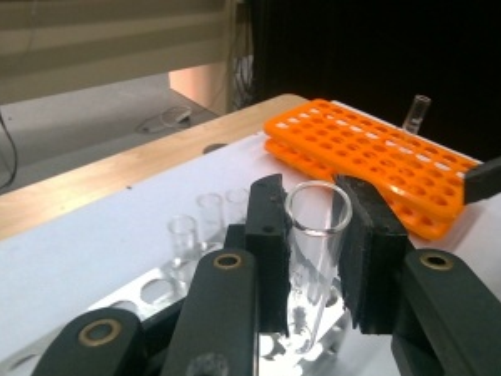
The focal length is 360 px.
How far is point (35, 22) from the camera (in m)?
1.211
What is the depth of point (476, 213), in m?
0.419
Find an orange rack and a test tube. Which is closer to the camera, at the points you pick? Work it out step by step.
Orange rack: pixel (328, 139), depth ≈ 42.6 cm
Test tube: pixel (421, 102), depth ≈ 36.8 cm
Depths: 36.8 < 42.6
Closer to the camera: test tube
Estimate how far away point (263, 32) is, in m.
1.391
